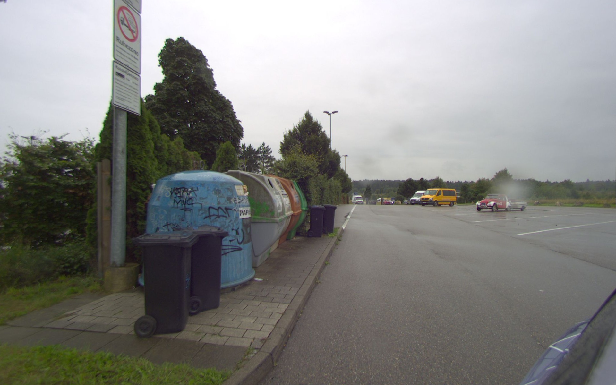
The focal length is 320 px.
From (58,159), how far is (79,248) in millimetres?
2335

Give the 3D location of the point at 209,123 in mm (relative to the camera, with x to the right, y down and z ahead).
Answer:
(-3469, -2317, 11746)

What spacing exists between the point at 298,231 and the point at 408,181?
2237 inches

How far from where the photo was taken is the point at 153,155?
5.43m

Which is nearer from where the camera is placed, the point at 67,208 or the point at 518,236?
the point at 67,208

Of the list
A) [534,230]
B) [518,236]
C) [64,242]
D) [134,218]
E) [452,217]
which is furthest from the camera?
[452,217]

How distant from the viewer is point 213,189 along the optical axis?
427 cm

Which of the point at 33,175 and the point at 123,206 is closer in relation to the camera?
the point at 123,206

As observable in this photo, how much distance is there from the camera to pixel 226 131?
473 inches

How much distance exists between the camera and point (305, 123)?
20.9 meters

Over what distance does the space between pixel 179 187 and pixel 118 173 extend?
1.94 metres

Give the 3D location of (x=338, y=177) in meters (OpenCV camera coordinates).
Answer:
(4.64, -1.39, 42.00)

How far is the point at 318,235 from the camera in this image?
9.45m

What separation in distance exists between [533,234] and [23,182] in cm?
1467

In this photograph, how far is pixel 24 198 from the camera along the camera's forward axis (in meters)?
6.12

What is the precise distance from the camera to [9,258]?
190 inches

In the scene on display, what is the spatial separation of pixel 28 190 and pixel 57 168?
0.64 metres

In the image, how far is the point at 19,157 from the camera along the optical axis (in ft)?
20.5

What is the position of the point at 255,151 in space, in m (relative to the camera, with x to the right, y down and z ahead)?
(-9.66, -7.04, 63.01)

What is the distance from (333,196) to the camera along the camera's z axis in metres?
30.0

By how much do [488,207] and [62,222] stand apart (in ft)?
95.8

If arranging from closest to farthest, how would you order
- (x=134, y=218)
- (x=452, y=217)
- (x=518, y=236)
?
(x=134, y=218)
(x=518, y=236)
(x=452, y=217)

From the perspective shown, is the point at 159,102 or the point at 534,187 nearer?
the point at 159,102
